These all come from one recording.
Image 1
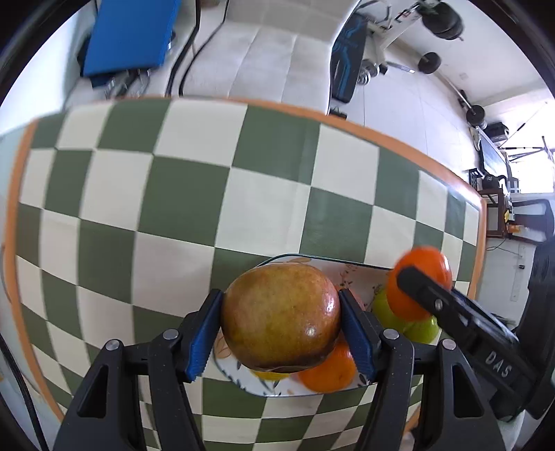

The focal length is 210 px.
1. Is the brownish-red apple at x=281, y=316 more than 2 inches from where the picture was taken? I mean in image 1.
yes
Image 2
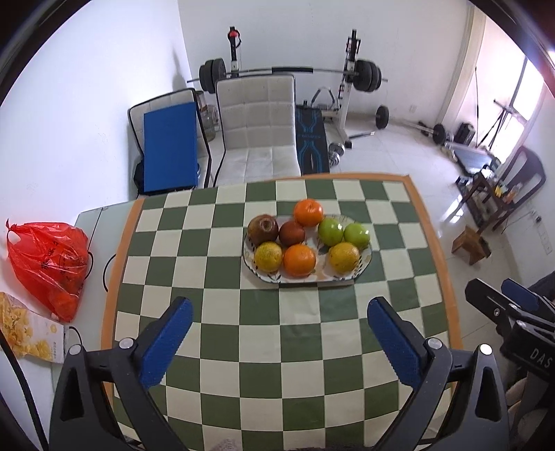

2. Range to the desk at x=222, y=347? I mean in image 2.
14 inches
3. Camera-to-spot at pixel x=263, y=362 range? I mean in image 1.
3 inches
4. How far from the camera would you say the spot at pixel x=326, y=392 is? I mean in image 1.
7 inches
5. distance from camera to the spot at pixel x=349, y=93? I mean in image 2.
62 inches
